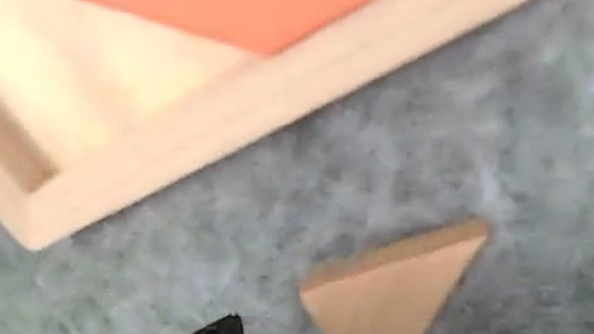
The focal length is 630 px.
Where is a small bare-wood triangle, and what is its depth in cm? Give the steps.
Location: (392, 305)
Edges: (345, 259), (435, 318)
Size in the image = √((435 − 345)² + (318 − 259)²) = 108 px
Physical size ≈ 2.0 cm
Depth = focal length × physical size ÷ size in the image = 630 × 2.0 ÷ 108 = 11.7 cm
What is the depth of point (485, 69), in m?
0.101
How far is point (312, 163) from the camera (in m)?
0.115
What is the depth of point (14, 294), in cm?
14.6
